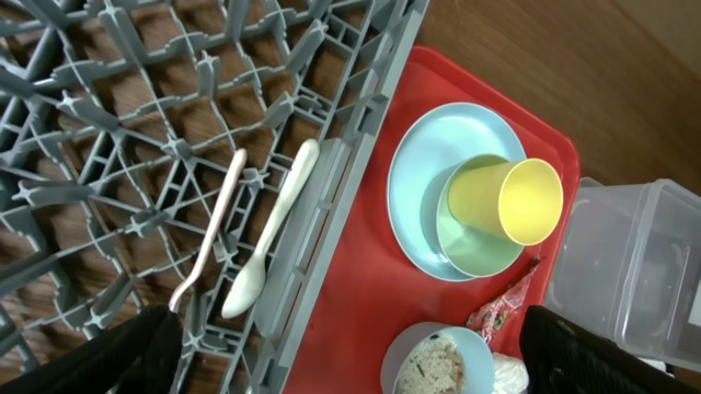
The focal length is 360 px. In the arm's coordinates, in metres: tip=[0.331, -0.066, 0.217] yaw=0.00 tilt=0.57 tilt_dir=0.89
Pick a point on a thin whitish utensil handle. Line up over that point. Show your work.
Thin whitish utensil handle: pixel (308, 154)
Going straight down, the gripper lands at: (250, 231)
Error right in the image ≈ 0.040 m
Error up in the image ≈ 0.064 m
Image right, in the arm's axes = (cos(yaw), sin(yaw)) = (cos(0.00), sin(0.00)) = (1.000, 0.000)
Image up, in the arm's axes = (-sin(yaw), cos(yaw)) = (0.000, 1.000)
Move = error right × image right + error up × image up = 0.040 × (1.000, 0.000) + 0.064 × (0.000, 1.000) = (0.040, 0.064) m
Target = tip + move = (0.331, -0.066) + (0.040, 0.064) = (0.371, -0.002) m
Length of the move = √(0.040² + 0.064²) = 0.075 m
Lined up to begin with (within 0.02 m)? 0.075 ≥ 0.02, so no
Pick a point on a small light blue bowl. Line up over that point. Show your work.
Small light blue bowl: pixel (473, 349)
Going straight down, the gripper lands at: (250, 231)
Error right in the image ≈ 0.222 m
Error up in the image ≈ -0.129 m
Image right, in the arm's axes = (cos(yaw), sin(yaw)) = (cos(0.00), sin(0.00)) = (1.000, 0.000)
Image up, in the arm's axes = (-sin(yaw), cos(yaw)) = (0.000, 1.000)
Move = error right × image right + error up × image up = 0.222 × (1.000, 0.000) + (-0.129) × (0.000, 1.000) = (0.222, -0.129) m
Target = tip + move = (0.331, -0.066) + (0.222, -0.129) = (0.553, -0.195) m
Length of the move = √(0.222² + (-0.129)²) = 0.257 m
Lined up to begin with (within 0.02 m)? 0.257 ≥ 0.02, so no
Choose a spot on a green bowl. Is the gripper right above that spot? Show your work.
Green bowl: pixel (480, 253)
Going straight down, the gripper lands at: (250, 231)
Error right in the image ≈ 0.231 m
Error up in the image ≈ -0.029 m
Image right, in the arm's axes = (cos(yaw), sin(yaw)) = (cos(0.00), sin(0.00)) = (1.000, 0.000)
Image up, in the arm's axes = (-sin(yaw), cos(yaw)) = (0.000, 1.000)
Move = error right × image right + error up × image up = 0.231 × (1.000, 0.000) + (-0.029) × (0.000, 1.000) = (0.231, -0.029) m
Target = tip + move = (0.331, -0.066) + (0.231, -0.029) = (0.562, -0.095) m
Length of the move = √(0.231² + (-0.029)²) = 0.233 m
Lined up (within 0.02 m)? 0.233 ≥ 0.02, so no
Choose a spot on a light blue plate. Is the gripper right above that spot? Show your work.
Light blue plate: pixel (461, 131)
Going straight down, the gripper lands at: (250, 231)
Error right in the image ≈ 0.217 m
Error up in the image ≈ 0.100 m
Image right, in the arm's axes = (cos(yaw), sin(yaw)) = (cos(0.00), sin(0.00)) = (1.000, 0.000)
Image up, in the arm's axes = (-sin(yaw), cos(yaw)) = (0.000, 1.000)
Move = error right × image right + error up × image up = 0.217 × (1.000, 0.000) + 0.100 × (0.000, 1.000) = (0.217, 0.100) m
Target = tip + move = (0.331, -0.066) + (0.217, 0.100) = (0.548, 0.034) m
Length of the move = √(0.217² + 0.100²) = 0.239 m
Lined up (within 0.02 m)? 0.239 ≥ 0.02, so no
